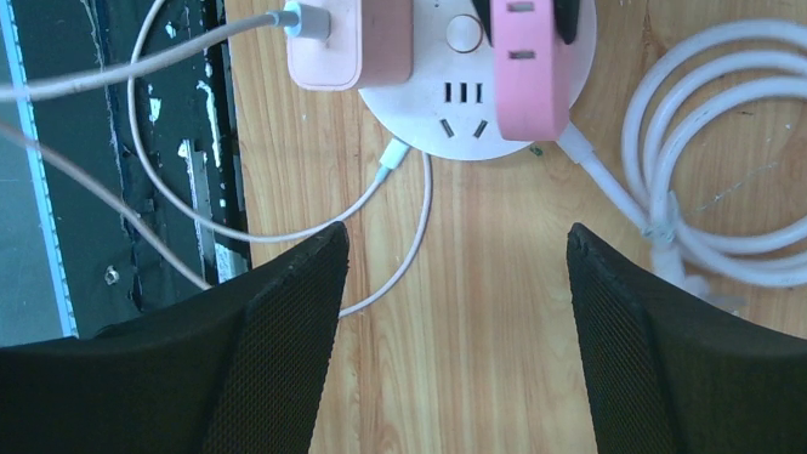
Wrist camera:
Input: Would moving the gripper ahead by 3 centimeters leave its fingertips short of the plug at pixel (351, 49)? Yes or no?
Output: Yes
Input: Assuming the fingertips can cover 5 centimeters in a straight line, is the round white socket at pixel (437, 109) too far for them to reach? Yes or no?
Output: Yes
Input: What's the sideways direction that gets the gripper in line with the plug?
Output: Left
